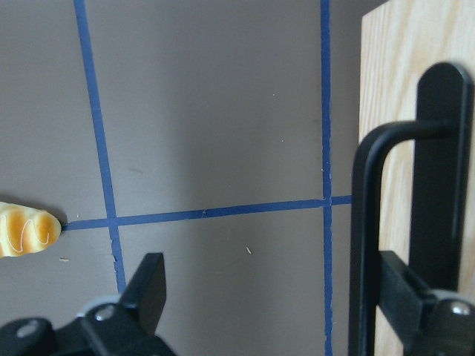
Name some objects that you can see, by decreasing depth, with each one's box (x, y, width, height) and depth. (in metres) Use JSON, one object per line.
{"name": "bread roll", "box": [0, 202, 61, 56], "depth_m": 0.340}
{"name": "wooden board with handle", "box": [359, 0, 116, 356], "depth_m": 0.168}

